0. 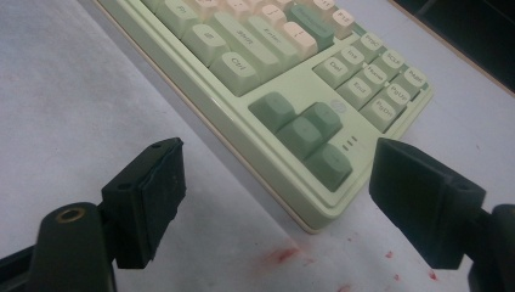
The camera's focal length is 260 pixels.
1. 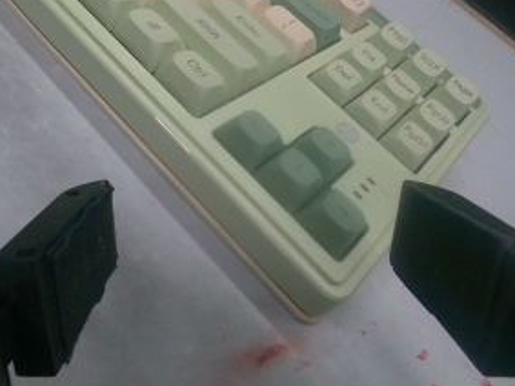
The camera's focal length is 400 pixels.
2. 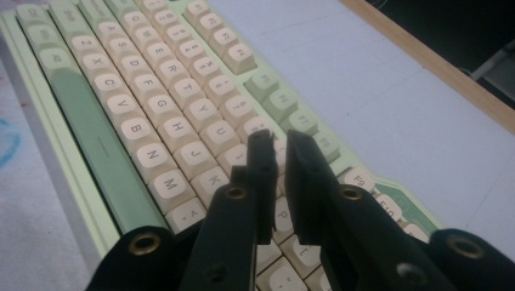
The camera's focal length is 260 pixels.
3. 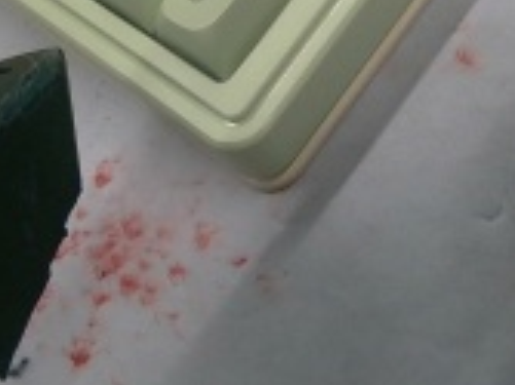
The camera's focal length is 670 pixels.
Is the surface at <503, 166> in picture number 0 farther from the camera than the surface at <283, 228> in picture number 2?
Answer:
Yes
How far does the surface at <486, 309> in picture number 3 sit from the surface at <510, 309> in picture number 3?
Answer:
5 millimeters
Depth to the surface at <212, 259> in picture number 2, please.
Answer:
53 millimeters
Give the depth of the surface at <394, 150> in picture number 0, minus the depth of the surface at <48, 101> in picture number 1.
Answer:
-47 millimeters
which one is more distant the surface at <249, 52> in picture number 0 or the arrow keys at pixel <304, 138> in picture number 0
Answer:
The surface at <249, 52> in picture number 0
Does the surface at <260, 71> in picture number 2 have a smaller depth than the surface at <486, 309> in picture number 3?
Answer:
No
